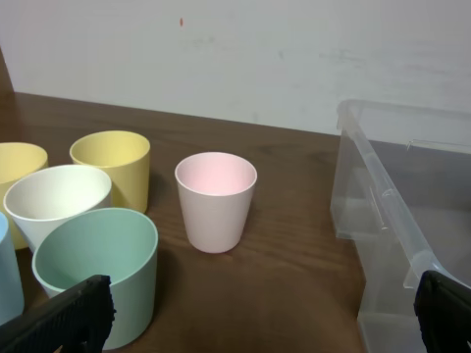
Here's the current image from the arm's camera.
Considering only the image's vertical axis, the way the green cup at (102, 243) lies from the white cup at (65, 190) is down.
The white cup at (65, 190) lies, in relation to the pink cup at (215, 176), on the left side of it in the image.
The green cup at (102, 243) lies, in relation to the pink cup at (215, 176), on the left side of it in the image.
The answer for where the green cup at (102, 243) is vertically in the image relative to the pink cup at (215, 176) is down.
